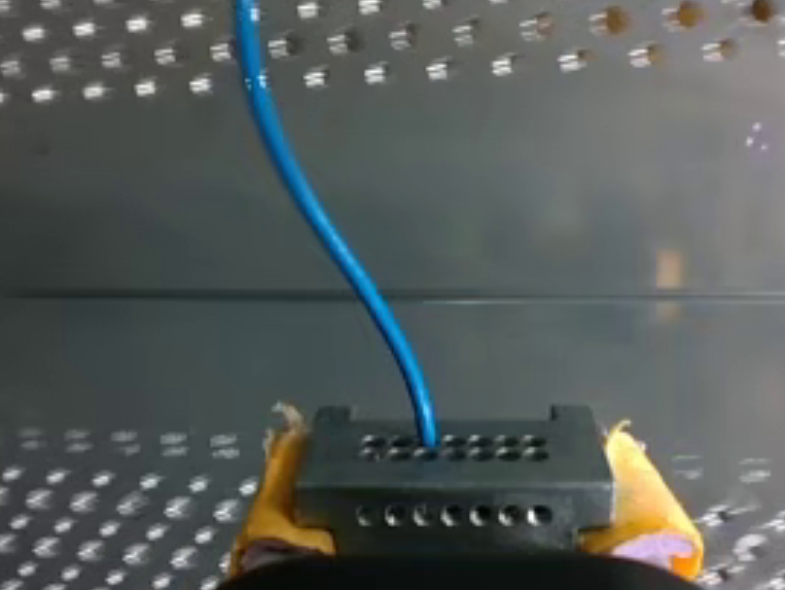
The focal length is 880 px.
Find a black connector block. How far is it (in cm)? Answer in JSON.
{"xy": [453, 474], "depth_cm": 11.4}
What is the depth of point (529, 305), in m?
0.276
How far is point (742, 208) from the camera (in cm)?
25.4
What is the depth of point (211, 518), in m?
0.323
